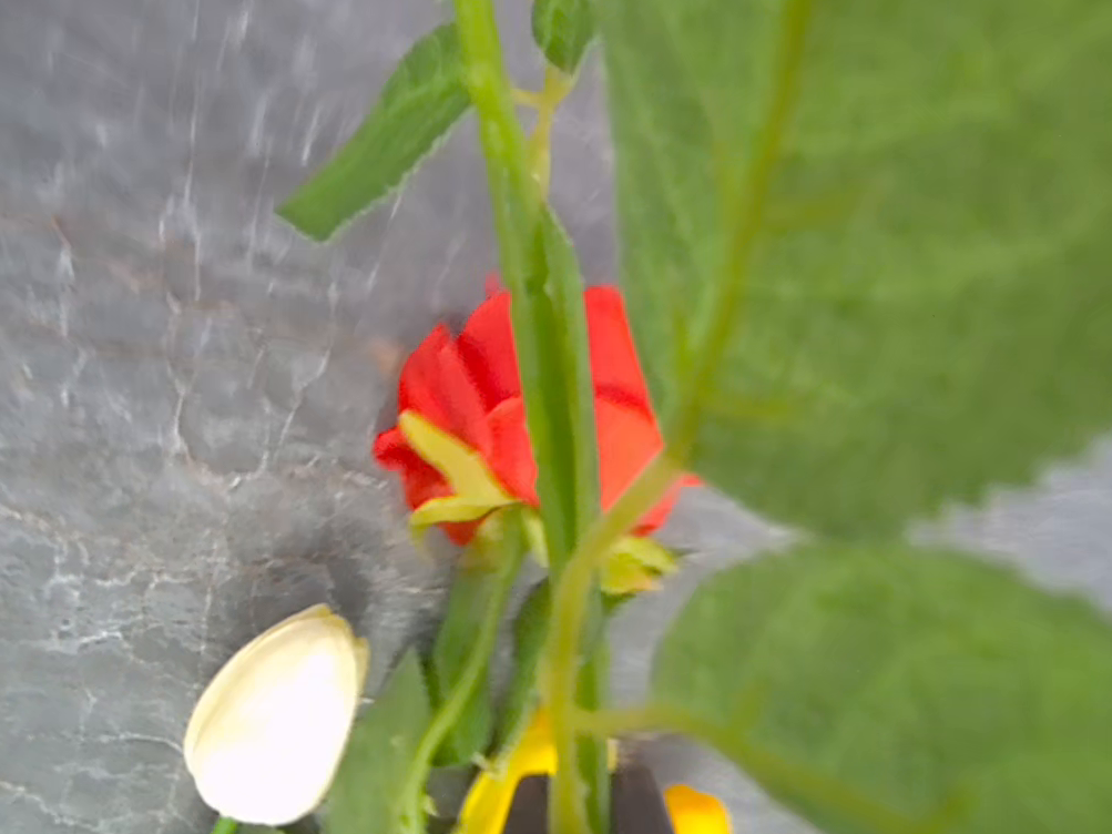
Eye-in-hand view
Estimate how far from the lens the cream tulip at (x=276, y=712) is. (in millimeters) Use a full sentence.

The cream tulip at (x=276, y=712) appears at a camera distance of 164mm.

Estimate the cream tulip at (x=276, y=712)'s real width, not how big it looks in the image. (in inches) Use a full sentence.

The span of the cream tulip at (x=276, y=712) from edge to edge is 1.3in.

